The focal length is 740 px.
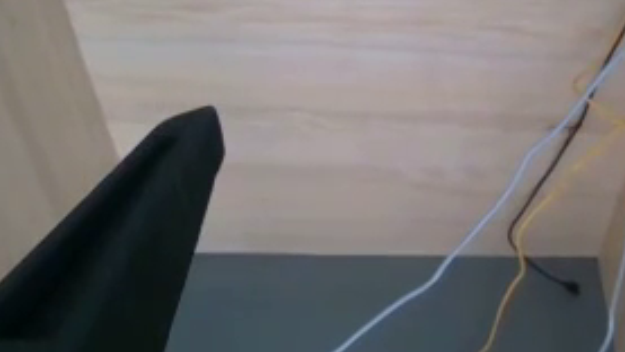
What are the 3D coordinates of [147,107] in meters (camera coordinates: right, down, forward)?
(-0.201, -0.087, 1.027)

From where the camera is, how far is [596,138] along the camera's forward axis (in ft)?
3.19

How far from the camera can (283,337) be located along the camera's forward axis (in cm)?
112.7

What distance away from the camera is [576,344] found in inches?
42.20

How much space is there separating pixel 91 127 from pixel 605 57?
0.64m

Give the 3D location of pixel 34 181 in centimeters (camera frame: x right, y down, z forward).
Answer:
(-27.6, 0.6, 85.1)

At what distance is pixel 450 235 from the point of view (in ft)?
3.80

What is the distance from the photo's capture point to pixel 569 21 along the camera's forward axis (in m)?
0.85

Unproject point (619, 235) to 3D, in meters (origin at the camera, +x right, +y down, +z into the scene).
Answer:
(0.448, 0.090, 1.047)

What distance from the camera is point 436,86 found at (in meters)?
0.94

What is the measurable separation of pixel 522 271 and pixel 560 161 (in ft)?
0.72

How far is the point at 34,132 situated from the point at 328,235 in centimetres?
47.4

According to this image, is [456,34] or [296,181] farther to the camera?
[296,181]

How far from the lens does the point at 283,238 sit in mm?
1197

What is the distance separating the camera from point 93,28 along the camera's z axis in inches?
36.91

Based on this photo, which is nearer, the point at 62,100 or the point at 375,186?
the point at 62,100

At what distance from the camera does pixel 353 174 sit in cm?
107.7

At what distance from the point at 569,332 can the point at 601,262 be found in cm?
13.0

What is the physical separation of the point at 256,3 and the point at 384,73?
0.17m

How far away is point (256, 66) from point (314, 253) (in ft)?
1.22
